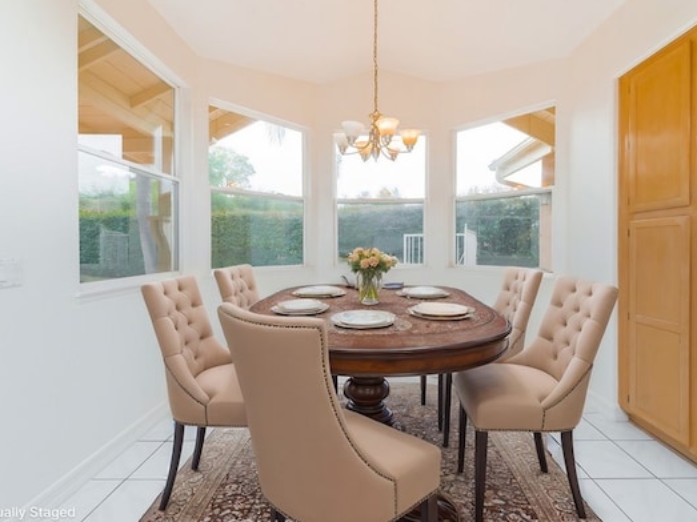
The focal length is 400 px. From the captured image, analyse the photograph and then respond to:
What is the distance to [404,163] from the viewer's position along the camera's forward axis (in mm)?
3899

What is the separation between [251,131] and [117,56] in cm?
130

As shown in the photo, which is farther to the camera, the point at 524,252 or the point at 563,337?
the point at 524,252

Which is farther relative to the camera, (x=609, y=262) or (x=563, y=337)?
(x=609, y=262)

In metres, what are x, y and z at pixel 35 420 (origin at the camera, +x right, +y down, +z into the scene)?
(-1.33, 0.68, 1.83)

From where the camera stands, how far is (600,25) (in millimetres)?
2628

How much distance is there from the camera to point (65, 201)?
2002mm

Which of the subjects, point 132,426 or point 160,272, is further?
point 160,272

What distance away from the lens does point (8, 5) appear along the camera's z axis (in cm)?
168

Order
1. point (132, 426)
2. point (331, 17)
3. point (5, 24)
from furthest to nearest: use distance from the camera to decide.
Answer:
point (331, 17) > point (132, 426) > point (5, 24)

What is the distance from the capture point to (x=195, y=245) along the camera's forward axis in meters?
3.26

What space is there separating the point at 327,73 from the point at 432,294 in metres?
2.50

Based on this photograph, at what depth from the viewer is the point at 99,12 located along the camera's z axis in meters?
2.20

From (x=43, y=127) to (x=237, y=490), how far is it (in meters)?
1.88

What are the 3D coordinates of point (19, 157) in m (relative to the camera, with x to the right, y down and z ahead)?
(-1.34, -0.43, 1.74)

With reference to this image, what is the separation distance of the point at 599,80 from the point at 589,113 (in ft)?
0.75

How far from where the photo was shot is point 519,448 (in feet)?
7.34

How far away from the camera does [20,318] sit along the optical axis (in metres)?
1.75

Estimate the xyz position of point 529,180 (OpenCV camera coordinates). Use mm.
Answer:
(1598, -708, 3348)

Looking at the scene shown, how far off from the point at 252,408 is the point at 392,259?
1.20 m

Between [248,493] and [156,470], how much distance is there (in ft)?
1.87

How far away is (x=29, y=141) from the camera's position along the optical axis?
179 centimetres

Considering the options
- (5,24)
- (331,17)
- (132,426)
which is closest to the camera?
(5,24)
